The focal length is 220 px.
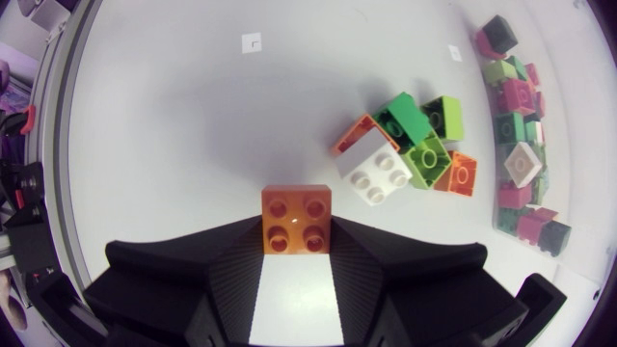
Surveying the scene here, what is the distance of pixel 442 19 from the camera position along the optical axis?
0.541 feet

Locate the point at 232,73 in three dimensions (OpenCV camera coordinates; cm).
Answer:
(-4.9, -6.6, 14.8)

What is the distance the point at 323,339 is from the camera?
146 mm

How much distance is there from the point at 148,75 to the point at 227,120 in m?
0.088

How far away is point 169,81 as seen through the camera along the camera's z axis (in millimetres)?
144

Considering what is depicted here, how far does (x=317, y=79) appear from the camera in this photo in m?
0.152

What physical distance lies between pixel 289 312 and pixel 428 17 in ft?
1.009

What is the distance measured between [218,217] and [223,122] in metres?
0.067

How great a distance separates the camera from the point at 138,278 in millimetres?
40

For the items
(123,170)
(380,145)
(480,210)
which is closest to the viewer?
(380,145)

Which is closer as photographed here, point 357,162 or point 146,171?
point 357,162

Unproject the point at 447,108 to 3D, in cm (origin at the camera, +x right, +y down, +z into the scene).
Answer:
(10.4, -3.8, 12.6)

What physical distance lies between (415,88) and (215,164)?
0.550 feet

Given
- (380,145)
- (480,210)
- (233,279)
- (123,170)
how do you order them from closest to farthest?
1. (233,279)
2. (380,145)
3. (123,170)
4. (480,210)

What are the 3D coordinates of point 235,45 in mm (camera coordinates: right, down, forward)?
(-50, -91, 148)

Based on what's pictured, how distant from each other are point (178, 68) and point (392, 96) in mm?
171

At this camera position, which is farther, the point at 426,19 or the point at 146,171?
the point at 426,19

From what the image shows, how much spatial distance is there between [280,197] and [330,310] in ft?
0.386

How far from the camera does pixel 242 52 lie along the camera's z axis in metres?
0.149

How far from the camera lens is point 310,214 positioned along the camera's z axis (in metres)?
0.102

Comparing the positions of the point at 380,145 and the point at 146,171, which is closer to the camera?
the point at 380,145

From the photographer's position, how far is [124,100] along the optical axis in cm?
14.0

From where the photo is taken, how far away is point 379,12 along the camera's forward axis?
158mm
